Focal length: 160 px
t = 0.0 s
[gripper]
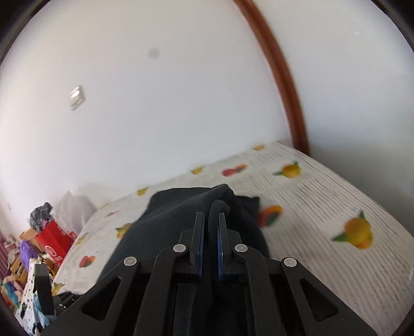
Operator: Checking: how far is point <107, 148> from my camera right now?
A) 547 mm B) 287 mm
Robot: A) 547 mm
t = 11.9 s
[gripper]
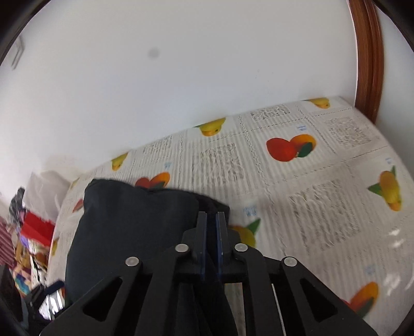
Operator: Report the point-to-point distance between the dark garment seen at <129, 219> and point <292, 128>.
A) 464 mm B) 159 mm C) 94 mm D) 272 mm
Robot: D) 272 mm
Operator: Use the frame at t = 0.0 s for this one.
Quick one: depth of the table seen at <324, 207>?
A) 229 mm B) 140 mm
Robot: A) 229 mm
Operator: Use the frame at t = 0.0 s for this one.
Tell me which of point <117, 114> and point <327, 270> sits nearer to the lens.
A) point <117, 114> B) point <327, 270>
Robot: B) point <327, 270>
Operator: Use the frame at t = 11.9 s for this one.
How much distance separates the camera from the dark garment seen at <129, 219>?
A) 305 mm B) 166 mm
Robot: B) 166 mm
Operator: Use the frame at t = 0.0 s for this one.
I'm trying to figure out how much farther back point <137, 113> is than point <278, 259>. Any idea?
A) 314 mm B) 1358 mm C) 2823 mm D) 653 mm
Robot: A) 314 mm
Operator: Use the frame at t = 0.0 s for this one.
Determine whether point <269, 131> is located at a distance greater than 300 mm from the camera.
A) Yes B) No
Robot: A) Yes
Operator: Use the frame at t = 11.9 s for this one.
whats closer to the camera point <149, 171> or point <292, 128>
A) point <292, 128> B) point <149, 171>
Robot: A) point <292, 128>
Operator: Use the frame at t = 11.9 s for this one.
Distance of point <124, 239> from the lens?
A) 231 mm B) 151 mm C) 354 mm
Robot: B) 151 mm
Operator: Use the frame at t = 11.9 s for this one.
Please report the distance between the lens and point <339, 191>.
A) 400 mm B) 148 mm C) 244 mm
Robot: B) 148 mm
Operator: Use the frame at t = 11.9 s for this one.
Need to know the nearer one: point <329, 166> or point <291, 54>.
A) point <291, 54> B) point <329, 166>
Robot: B) point <329, 166>
